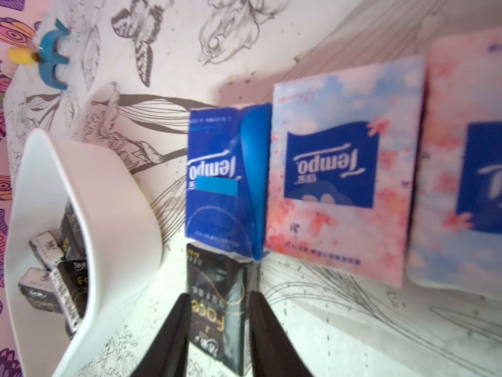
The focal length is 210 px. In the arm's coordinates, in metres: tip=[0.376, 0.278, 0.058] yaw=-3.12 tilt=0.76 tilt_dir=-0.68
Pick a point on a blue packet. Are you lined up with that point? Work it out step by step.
Blue packet: pixel (230, 134)
Spot straight below the gripper: (249, 283)
Error right in the image ≈ -0.004 m
Error up in the image ≈ 0.075 m
Image right, in the arm's axes = (cos(yaw), sin(yaw)) = (cos(-3.12), sin(-3.12)) = (-1.000, -0.022)
Image up, in the arm's axes = (-sin(yaw), cos(yaw)) = (0.022, -1.000)
Move = error right × image right + error up × image up = -0.004 × (-1.000, -0.022) + 0.075 × (0.022, -1.000) = (0.006, -0.075) m
Target = tip + move = (0.376, 0.278) + (0.006, -0.075) = (0.382, 0.203) m
Length of the move = √(0.006² + (-0.075)²) = 0.075 m
Lined up (within 0.02 m)? 0.075 ≥ 0.02, so no
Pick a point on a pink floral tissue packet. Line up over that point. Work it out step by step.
Pink floral tissue packet: pixel (345, 126)
Spot straight below the gripper: (249, 283)
Error right in the image ≈ 0.047 m
Error up in the image ≈ 0.072 m
Image right, in the arm's axes = (cos(yaw), sin(yaw)) = (cos(-3.12), sin(-3.12)) = (-1.000, -0.022)
Image up, in the arm's axes = (-sin(yaw), cos(yaw)) = (0.022, -1.000)
Move = error right × image right + error up × image up = 0.047 × (-1.000, -0.022) + 0.072 × (0.022, -1.000) = (-0.045, -0.073) m
Target = tip + move = (0.376, 0.278) + (-0.045, -0.073) = (0.331, 0.205) m
Length of the move = √((-0.045)² + (-0.073)²) = 0.086 m
Lined up already (within 0.02 m)? 0.086 ≥ 0.02, so no
